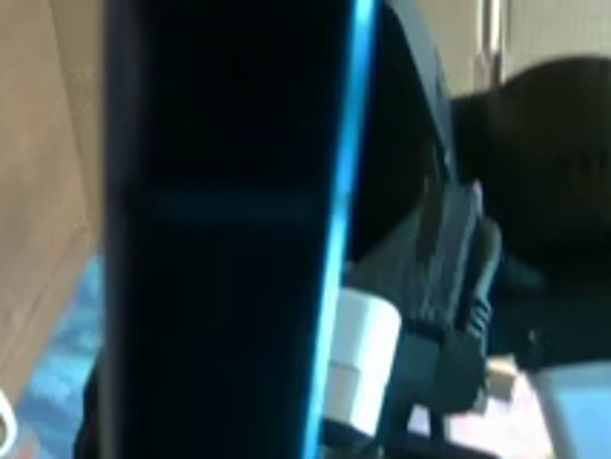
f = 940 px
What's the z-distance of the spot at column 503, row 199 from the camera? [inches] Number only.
10.7

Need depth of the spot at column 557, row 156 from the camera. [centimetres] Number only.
27.0

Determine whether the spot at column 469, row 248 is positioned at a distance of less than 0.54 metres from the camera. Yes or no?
yes

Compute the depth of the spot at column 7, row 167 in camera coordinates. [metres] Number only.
0.798

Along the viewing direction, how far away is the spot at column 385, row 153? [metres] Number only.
0.259

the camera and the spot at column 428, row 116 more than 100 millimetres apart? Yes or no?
yes

